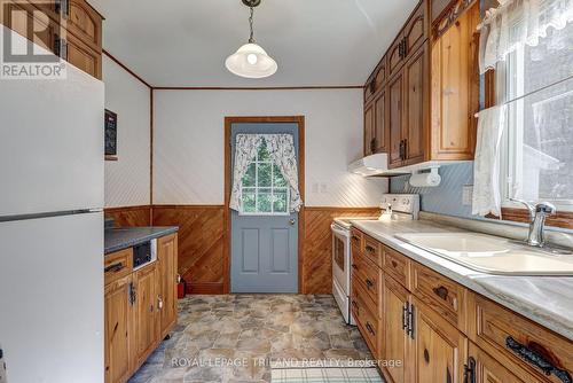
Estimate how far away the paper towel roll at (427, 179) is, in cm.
224.2
